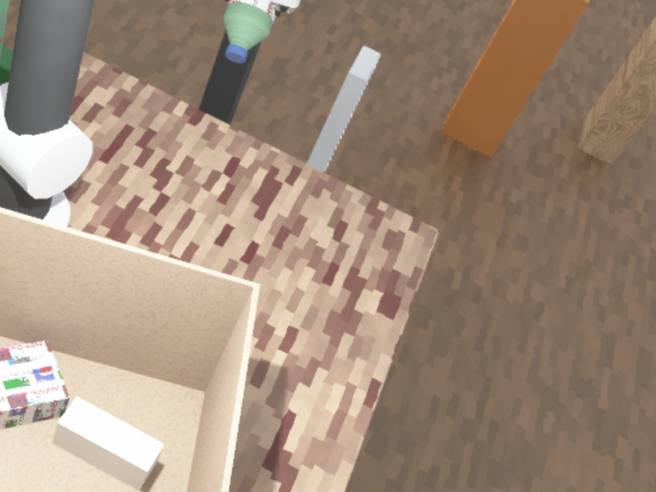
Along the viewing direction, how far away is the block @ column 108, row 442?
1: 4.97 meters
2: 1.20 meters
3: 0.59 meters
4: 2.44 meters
2
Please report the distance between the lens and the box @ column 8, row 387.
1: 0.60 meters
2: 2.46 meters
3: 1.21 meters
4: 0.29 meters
3
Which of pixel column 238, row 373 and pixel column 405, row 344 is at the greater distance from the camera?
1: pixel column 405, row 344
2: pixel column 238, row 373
1
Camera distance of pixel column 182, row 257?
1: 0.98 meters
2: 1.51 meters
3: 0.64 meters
2
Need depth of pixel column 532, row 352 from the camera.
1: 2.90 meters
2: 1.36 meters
1
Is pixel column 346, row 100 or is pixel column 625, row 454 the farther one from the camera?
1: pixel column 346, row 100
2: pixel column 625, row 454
2
